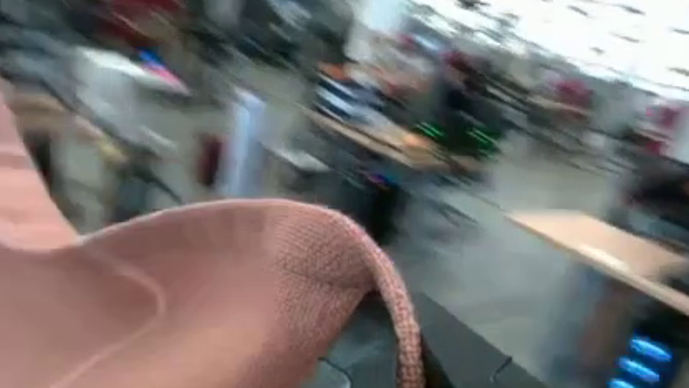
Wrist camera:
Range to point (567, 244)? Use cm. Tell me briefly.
Maybe 249 centimetres.
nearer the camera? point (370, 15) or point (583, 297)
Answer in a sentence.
Point (583, 297) sits closer.
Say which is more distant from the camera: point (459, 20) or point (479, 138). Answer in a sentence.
Point (459, 20) is farther.
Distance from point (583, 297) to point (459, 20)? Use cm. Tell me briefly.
About 322 centimetres apart.
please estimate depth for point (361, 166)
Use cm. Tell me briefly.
Looks like 398 centimetres.
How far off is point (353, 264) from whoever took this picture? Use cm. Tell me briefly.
Approximately 13 centimetres.
